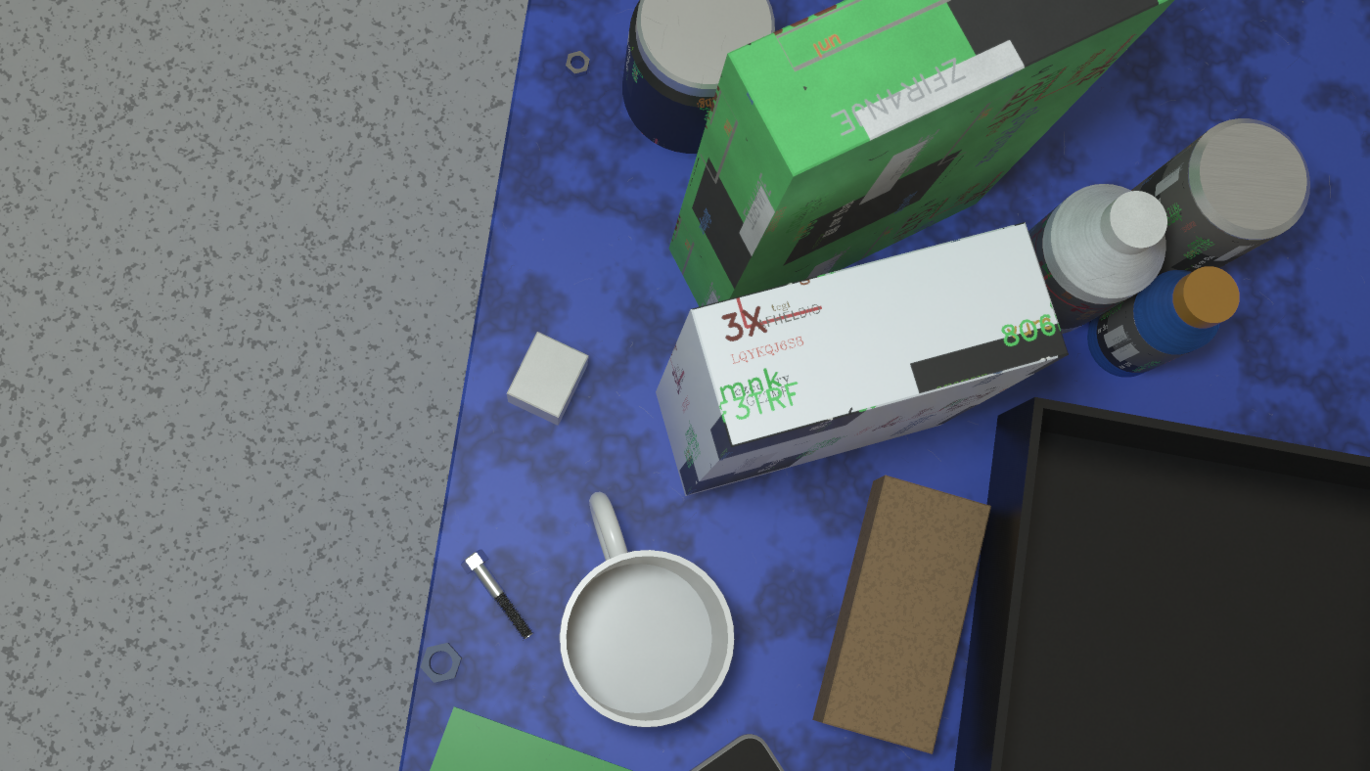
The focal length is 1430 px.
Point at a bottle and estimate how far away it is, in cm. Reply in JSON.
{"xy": [1099, 250], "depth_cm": 74.0}
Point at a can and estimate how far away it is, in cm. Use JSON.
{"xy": [1228, 193], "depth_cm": 74.0}
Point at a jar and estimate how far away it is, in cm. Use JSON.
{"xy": [684, 63], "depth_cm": 74.8}
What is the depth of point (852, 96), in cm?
55.6
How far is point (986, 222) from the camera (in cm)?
85.5
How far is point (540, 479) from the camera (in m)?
0.803
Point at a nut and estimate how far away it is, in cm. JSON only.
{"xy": [578, 57], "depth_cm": 84.4}
